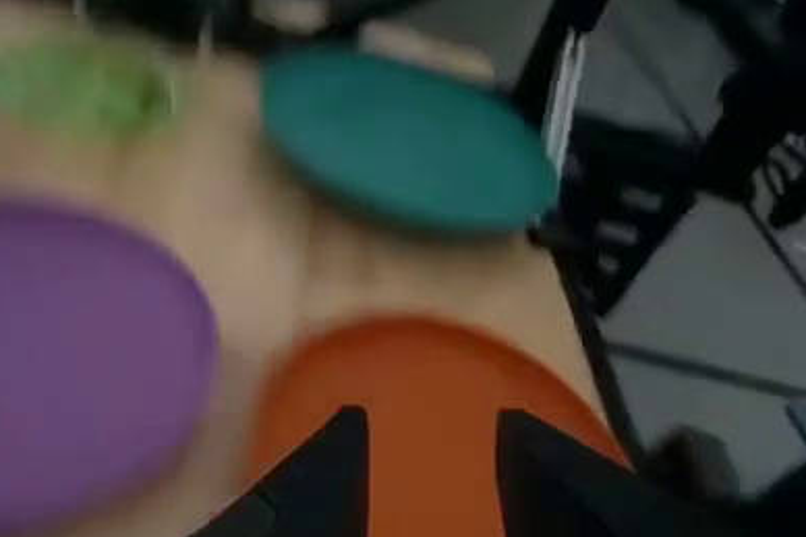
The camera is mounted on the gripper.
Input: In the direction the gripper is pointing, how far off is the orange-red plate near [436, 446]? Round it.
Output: 21 centimetres.
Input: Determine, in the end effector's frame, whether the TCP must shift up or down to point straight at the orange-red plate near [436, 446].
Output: Down.
